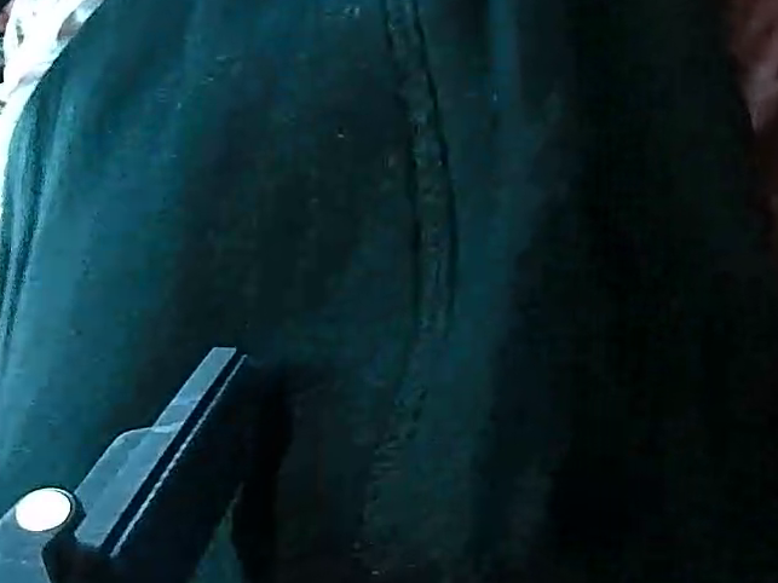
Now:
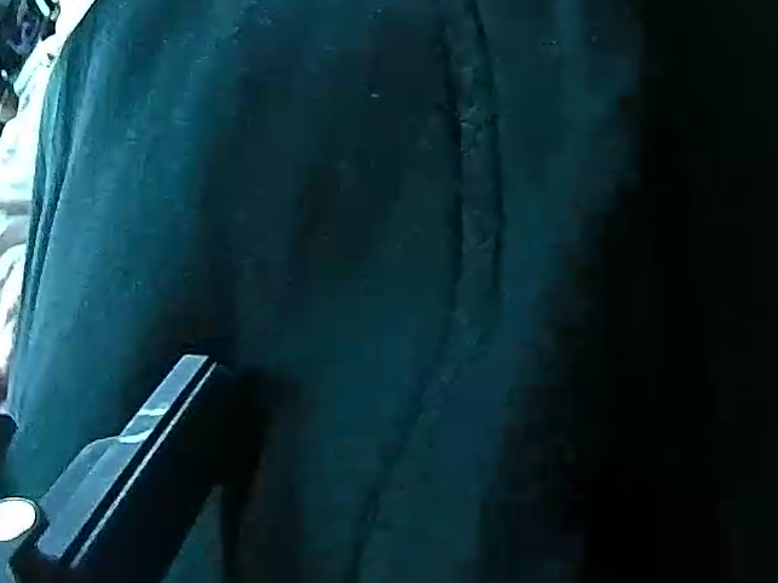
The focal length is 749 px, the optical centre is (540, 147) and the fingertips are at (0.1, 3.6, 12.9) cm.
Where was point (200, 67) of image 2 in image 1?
[178, 113]
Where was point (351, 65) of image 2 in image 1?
[317, 113]
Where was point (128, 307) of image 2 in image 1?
[113, 339]
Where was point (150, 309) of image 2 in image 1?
[135, 340]
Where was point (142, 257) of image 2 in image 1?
[125, 291]
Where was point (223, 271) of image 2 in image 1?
[205, 304]
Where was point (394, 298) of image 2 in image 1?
[367, 318]
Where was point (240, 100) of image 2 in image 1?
[216, 145]
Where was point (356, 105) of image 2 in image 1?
[323, 148]
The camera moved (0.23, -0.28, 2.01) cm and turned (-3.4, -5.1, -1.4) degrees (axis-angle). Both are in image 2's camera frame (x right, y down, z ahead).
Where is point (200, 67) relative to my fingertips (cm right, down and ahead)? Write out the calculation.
Match in image 1: (178, 113)
Lens distortion: too large to triangulate
Depth ~ 13.8 cm
Right of the camera ~ -6.8 cm
Down from the camera ~ -1.6 cm
From the fingertips = (right, down, depth) - fingertips = (-6.8, -1.6, 13.8) - (0.1, 3.6, 12.9) = (-6.9, -5.2, 0.9) cm
Between the fingers? no
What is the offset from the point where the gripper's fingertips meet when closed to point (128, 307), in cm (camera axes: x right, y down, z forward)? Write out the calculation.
Match in image 1: (113, 339)
Lens distortion: too large to triangulate
Depth ~ 12.4 cm
Right of the camera ~ -7.8 cm
Down from the camera ~ 3.0 cm
From the fingertips = (right, down, depth) - fingertips = (-7.8, 3.0, 12.4) - (0.1, 3.6, 12.9) = (-7.9, -0.6, -0.5) cm
Between the fingers? no
